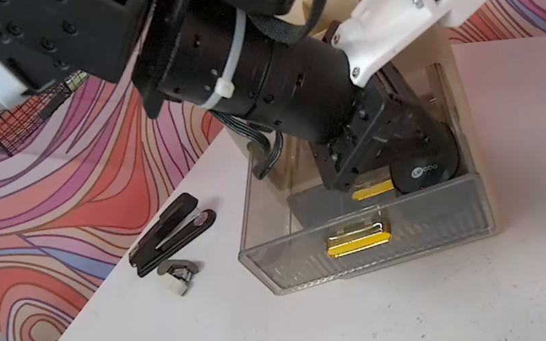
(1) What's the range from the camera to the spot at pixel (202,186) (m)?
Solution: The camera is 0.880m from the spot at pixel (202,186).
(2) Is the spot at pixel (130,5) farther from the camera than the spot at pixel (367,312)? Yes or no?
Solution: no
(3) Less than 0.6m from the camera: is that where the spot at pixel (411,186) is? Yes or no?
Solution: yes
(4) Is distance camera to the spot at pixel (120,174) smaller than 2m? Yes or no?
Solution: yes
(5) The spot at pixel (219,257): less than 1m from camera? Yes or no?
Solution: yes
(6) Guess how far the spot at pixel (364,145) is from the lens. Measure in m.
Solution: Somewhere near 0.275m.
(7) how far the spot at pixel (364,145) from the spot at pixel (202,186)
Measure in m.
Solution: About 0.633m apart.
